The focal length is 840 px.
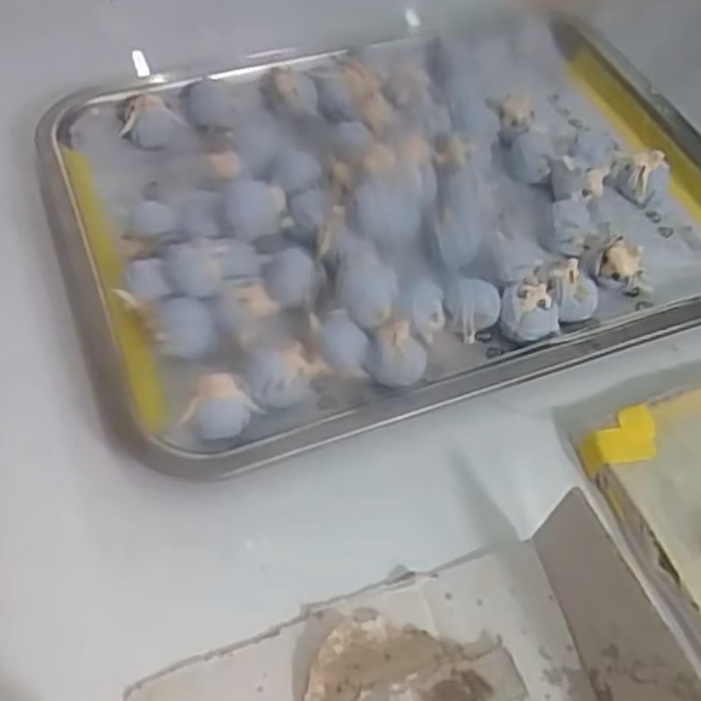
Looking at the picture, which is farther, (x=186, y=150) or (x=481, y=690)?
(x=186, y=150)

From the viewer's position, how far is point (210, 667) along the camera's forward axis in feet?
1.017

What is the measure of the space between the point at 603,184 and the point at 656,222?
0.036m

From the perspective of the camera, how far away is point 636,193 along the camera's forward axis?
458 mm

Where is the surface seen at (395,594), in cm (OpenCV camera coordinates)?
(1.8, 9.5, 33.1)

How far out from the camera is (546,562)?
33.0cm

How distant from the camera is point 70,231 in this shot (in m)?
0.410

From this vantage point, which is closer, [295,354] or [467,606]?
[467,606]

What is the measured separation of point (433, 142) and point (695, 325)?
16.8 centimetres

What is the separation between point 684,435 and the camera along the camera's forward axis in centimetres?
37.8

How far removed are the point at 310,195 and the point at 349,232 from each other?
36mm

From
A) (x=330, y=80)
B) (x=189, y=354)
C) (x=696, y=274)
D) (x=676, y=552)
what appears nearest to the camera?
(x=676, y=552)

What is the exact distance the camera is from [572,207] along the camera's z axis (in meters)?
0.433

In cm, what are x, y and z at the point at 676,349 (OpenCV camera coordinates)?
(15.8, 0.0, 40.8)

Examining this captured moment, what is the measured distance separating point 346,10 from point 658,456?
751mm

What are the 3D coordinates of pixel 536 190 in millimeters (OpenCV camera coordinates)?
(104, -90, 470)

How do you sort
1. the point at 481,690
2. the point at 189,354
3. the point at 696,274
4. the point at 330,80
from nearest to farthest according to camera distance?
the point at 481,690, the point at 189,354, the point at 696,274, the point at 330,80

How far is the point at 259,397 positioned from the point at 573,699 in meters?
0.169

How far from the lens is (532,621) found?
12.83 inches

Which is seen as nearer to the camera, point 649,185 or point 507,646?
point 507,646

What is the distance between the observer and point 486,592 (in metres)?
0.332

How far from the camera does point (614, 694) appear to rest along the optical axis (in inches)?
11.86

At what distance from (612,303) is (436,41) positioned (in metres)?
0.218
